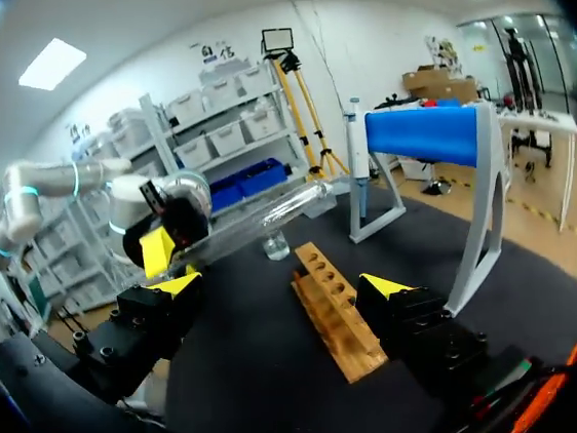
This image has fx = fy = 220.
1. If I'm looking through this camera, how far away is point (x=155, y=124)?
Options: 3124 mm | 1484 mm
1484 mm
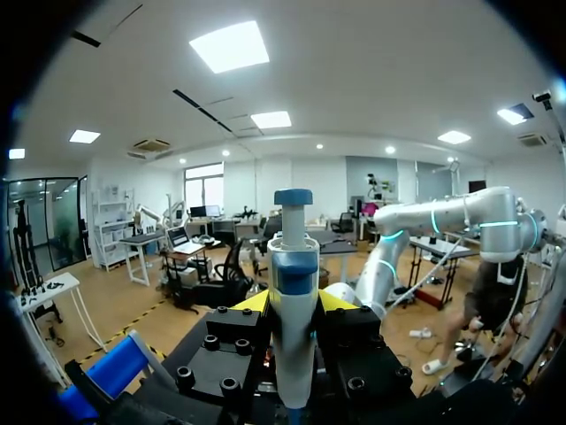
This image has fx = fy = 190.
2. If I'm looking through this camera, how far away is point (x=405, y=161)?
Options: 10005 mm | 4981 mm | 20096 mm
4981 mm
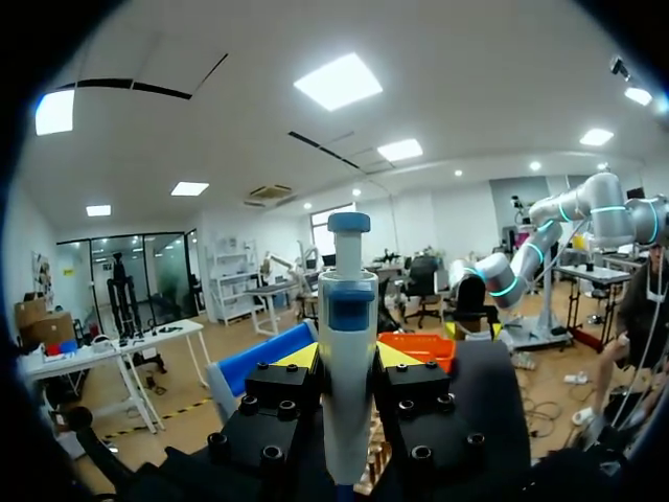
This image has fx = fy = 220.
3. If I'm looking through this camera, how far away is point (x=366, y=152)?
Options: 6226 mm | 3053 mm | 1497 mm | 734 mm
3053 mm
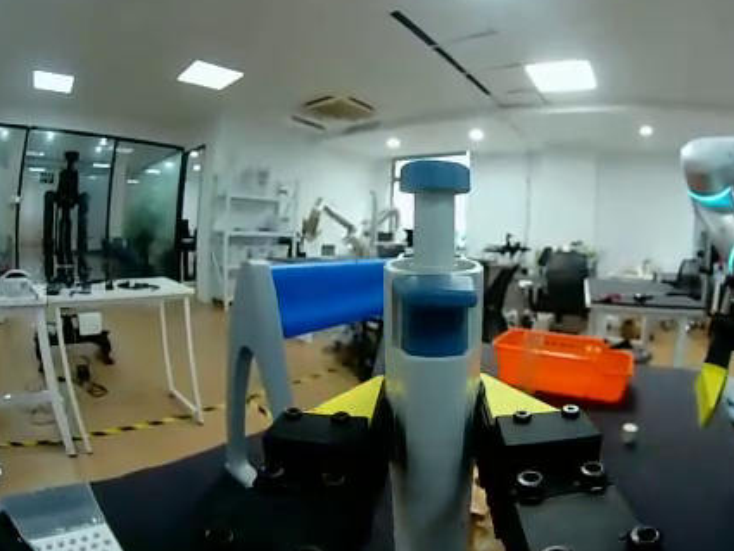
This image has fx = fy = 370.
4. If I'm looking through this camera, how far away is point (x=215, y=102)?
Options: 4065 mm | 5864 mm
4065 mm
